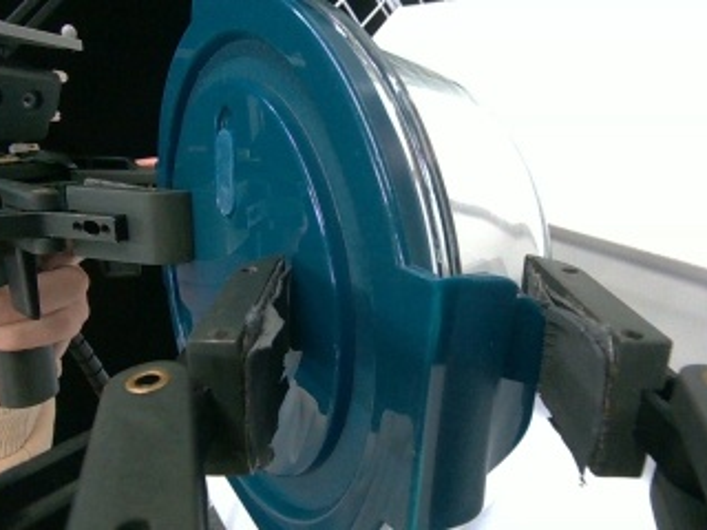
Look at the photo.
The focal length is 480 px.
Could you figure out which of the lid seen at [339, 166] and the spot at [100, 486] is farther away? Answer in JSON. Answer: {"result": "lid seen at [339, 166]"}
